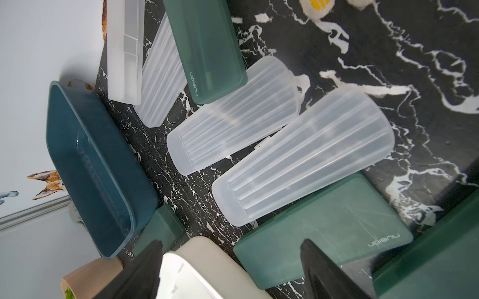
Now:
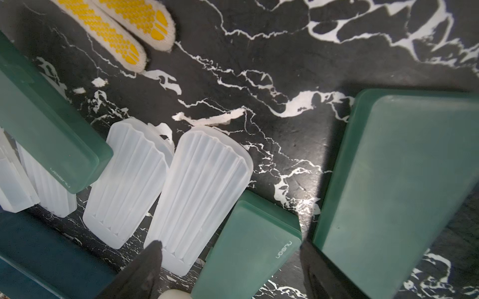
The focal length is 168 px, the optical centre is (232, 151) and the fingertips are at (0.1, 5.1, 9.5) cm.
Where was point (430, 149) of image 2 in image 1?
out of view
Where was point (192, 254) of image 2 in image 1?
[260, 209]
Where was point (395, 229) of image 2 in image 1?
out of view
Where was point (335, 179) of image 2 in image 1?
out of view
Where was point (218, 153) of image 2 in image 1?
[354, 123]
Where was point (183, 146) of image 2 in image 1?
[323, 103]
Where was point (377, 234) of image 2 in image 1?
out of view
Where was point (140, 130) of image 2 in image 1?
[282, 74]
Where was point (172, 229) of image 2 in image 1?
[251, 179]
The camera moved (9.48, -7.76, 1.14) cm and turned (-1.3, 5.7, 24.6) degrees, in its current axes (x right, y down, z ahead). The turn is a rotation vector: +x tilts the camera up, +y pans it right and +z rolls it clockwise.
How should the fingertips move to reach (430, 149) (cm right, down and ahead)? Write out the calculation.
Match in image 1: out of view, so can't triangulate
Estimated depth ≈ 9.8 cm
Right of the camera = (x - centre x) * depth / focal length = (430 - 232) * 9.8 / 168 = 11.6 cm
Down from the camera = (y - centre y) * depth / focal length = (149 - 151) * 9.8 / 168 = -0.1 cm
Offset = (right, down, depth) - fingertips = (11.6, -0.1, 9.8) - (0.1, 5.1, 9.5) = (11.5, -5.2, 0.3) cm
Between the fingers? no
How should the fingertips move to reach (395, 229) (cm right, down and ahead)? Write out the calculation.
Match in image 1: out of view, so can't triangulate
Estimated depth ≈ 12.2 cm
Right of the camera ≈ 11.9 cm
Down from the camera ≈ 5.4 cm
Offset = (right, down, depth) - fingertips = (11.9, 5.4, 12.2) - (0.1, 5.1, 9.5) = (11.8, 0.3, 2.7) cm
Between the fingers? no
